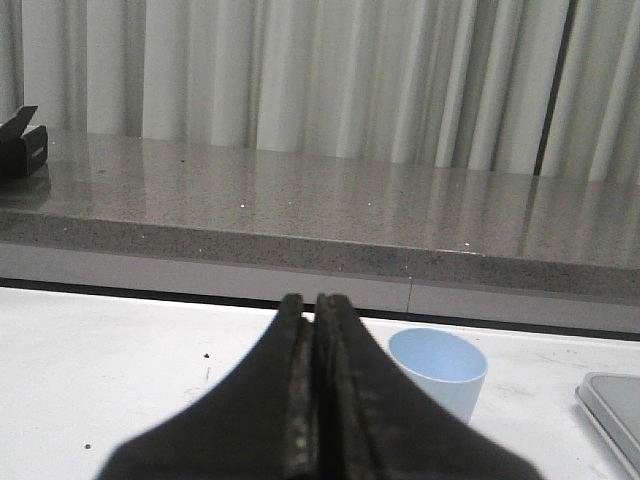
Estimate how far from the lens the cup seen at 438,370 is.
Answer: 41.5 cm
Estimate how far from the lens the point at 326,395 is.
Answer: 9.3 cm
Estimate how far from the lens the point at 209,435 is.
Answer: 6.2 cm
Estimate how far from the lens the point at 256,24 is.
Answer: 109.9 cm
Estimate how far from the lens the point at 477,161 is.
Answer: 118.2 cm
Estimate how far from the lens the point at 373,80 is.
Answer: 114.2 cm
